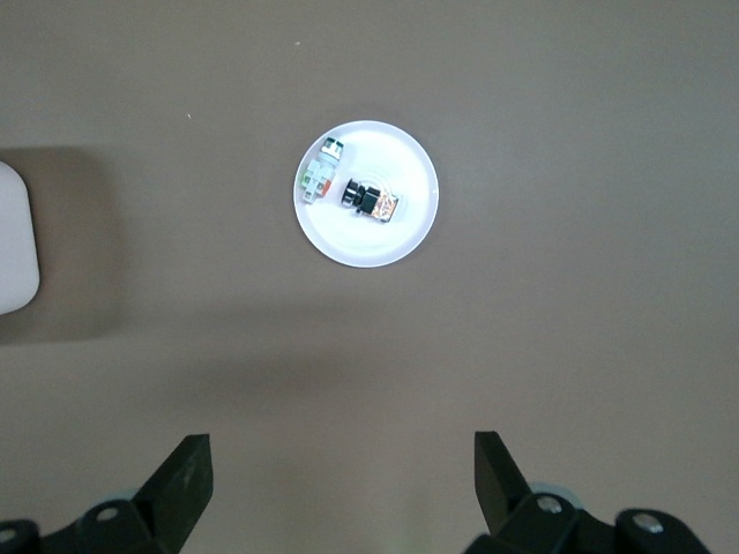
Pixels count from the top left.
object width the pale pink plate: 7.3 inches
spatial distance the orange switch at pixel x=370, y=199 to the pale pink plate at pixel x=397, y=237: 2.6 inches
the orange switch depth: 22.0 inches
